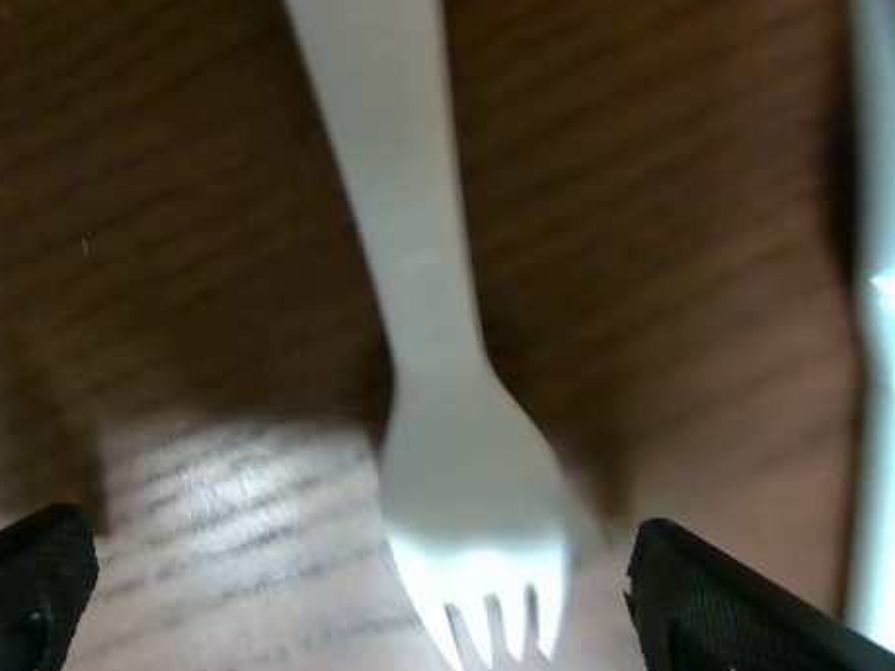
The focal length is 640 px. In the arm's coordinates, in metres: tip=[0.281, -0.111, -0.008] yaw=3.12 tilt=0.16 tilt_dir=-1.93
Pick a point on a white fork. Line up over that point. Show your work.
White fork: pixel (451, 451)
Where the gripper would land: (354, 540)
Offset right in the picture ≈ 0.014 m
Offset up in the picture ≈ 0.017 m
Picture right, in the arm's axes = (cos(yaw), sin(yaw)) = (cos(3.12), sin(3.12)) = (-1.000, 0.022)
Picture up, in the arm's axes = (-sin(yaw), cos(yaw)) = (-0.022, -1.000)
Move = offset right × picture right + offset up × picture up = 0.014 × (-1.000, 0.022) + 0.017 × (-0.022, -1.000) = (-0.014, -0.017) m
New position = tip + move = (0.281, -0.111) + (-0.014, -0.017) = (0.267, -0.128) m
Distance to move = √((-0.014)² + (-0.017)²) = 0.022 m
Lined up before moving (within 0.02 m)? 0.022 ≥ 0.02, so no
